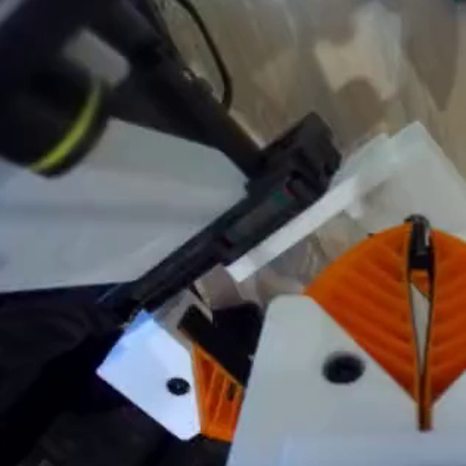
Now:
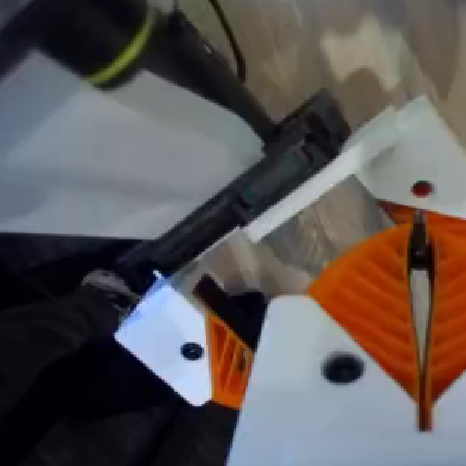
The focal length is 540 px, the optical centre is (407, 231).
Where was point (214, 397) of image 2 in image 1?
[202, 430]
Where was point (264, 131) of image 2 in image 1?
[248, 166]
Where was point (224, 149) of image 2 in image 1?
[205, 186]
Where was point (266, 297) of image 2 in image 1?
[263, 304]
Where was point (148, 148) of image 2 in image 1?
[117, 201]
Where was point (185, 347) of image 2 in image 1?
[170, 382]
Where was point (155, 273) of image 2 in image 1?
[138, 309]
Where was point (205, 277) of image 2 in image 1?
[191, 309]
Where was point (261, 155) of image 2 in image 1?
[245, 193]
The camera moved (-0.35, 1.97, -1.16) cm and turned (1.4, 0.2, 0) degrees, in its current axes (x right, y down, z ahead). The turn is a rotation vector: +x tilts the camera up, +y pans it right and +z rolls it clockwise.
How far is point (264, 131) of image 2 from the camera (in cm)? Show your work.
In image 1: (248, 166)
Lens distortion: small
Without the rotation = (248, 166) rotated by (-1.4, -0.2, 0) degrees = (246, 179)
Shift in y = 179 − 131 = 48 px
Pixels from centre = 179 − 231 = -52 px
Depth = (focal length × move down − pixels from centre × move ahead) ÷ shift = (540 × 1.97 − (-52) × (-1.16)) ÷ 48 = (1063.8 − 60.32) ÷ 48 = 1003.48 ÷ 48 = 20.9 cm
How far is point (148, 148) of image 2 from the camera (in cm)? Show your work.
In image 1: (117, 201)
Lens distortion: small
Without the rotation = (117, 201) rotated by (-1.4, -0.2, 0) degrees = (115, 214)
Shift in y = 214 − 148 = 66 px
Pixels from centre = 214 − 231 = -17 px
Depth = (focal length × move down − pixels from centre × move ahead) ÷ shift = (540 × 1.97 − (-17) × (-1.16)) ÷ 66 = (1063.8 − 19.72) ÷ 66 = 1044.08 ÷ 66 = 15.8 cm
